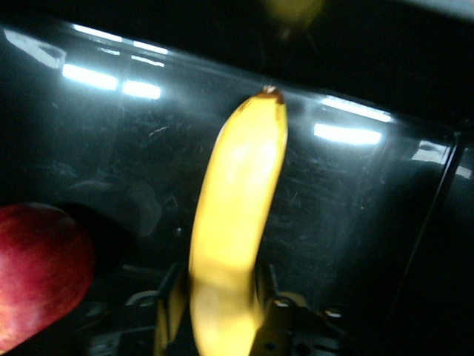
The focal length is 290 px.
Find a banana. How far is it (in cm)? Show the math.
Position in the image: (238, 190)
Edge pixels: (196, 215), (265, 224)
Span in pixels = sqrt((265 - 196)**2 + (224 - 215)**2) = 70 px
True span ~ 3.3 cm
Distance = focal length * true span / span in pixels = 290 * 3.3 / 70 = 13.7 cm
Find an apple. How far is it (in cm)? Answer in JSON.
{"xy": [47, 250], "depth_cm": 13.6}
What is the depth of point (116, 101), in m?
0.174
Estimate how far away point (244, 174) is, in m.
0.129
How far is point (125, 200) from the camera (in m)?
0.184
